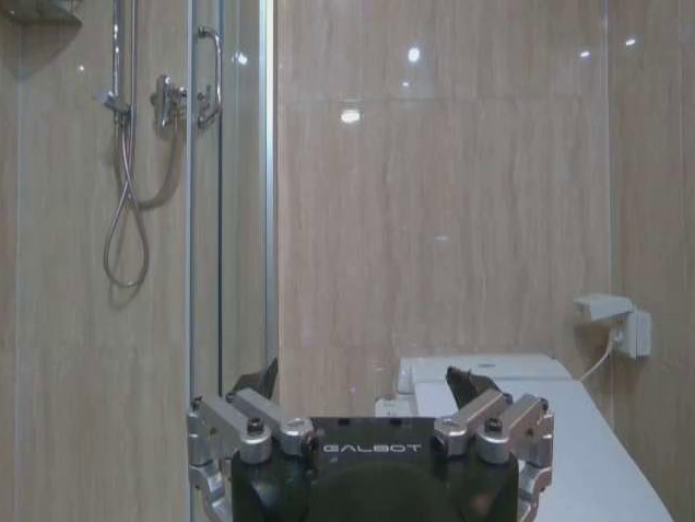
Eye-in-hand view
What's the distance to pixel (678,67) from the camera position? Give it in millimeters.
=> 849mm
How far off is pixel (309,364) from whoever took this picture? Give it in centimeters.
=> 101.1cm
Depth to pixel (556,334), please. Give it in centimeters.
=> 102.2cm
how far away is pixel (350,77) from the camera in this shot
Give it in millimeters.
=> 1100mm
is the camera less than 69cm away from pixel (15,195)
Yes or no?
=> No
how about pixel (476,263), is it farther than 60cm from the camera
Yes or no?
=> Yes
